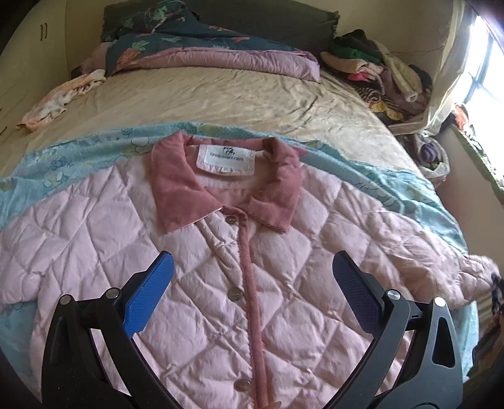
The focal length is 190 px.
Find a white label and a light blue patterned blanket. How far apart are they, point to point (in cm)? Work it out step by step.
White label: pixel (221, 159), depth: about 29.2 cm
Light blue patterned blanket: pixel (112, 144), depth: about 28.9 cm
Gap across the image: about 22.2 cm
Depth gap = 29.2 - 28.9 = 0.3 cm
Straight-line distance = sqrt(gap across the image^2 + depth gap^2) = sqrt(22.2^2 + 0.3^2) = 22.2 cm
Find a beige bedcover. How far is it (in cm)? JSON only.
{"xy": [324, 111], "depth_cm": 59.2}
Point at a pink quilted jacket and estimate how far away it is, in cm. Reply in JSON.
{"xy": [252, 322], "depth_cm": 16.4}
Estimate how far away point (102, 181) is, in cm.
22.6
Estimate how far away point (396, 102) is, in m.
1.061
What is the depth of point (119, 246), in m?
0.184
